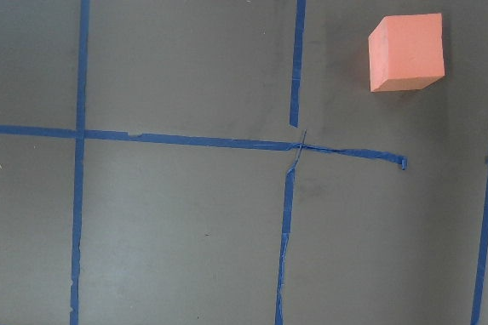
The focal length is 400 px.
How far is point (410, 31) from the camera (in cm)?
39.4
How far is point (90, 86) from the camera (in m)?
0.45
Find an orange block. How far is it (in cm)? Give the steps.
Location: (406, 51)
Edges: (370, 54), (442, 51)
Apparent span = sqrt((442 - 370)^2 + (54 - 51)^2) = 72 px
Physical span: about 7.6 cm
Depth = focal length * physical span / apparent span = 400 * 7.6 / 72 = 42.2 cm
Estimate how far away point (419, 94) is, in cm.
45.7
